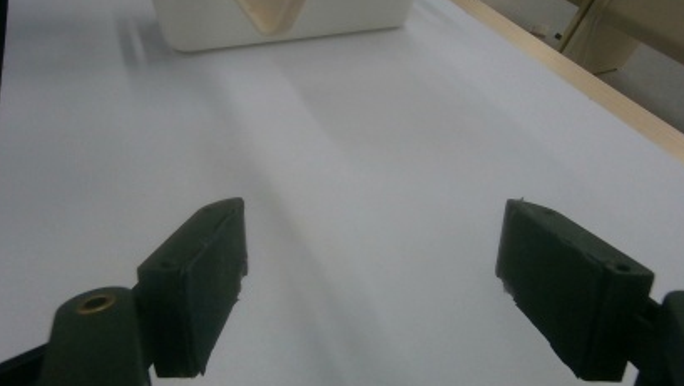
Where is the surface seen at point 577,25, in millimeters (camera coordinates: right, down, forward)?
(1003, -713, 1547)

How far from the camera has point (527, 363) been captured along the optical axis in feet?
0.620

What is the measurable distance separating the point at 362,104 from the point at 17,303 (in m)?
0.263

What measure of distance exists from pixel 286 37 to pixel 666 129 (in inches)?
16.37

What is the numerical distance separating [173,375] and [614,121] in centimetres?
42.3

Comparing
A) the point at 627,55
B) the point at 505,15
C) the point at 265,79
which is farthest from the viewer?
the point at 505,15

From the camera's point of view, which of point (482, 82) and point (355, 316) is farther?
point (482, 82)

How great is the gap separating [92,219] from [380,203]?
0.583 feet

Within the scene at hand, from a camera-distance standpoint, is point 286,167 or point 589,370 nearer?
point 589,370

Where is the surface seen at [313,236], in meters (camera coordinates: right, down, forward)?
(-0.018, 0.027, 0.225)

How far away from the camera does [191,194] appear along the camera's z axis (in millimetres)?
233

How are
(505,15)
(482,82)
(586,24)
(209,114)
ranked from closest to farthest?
1. (209,114)
2. (482,82)
3. (586,24)
4. (505,15)

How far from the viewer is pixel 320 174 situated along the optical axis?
0.259 m

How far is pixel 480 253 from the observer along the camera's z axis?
0.232 metres

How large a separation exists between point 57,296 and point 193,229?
157mm

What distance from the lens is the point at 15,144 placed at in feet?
0.790

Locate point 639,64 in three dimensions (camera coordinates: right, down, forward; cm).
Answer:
(163.6, -70.9, 200.2)

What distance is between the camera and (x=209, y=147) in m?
0.262

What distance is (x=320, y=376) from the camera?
173mm

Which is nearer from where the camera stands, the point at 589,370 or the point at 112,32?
the point at 589,370

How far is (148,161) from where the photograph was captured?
0.246 meters

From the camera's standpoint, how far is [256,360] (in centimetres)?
17.5

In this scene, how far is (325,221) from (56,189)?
0.168 m
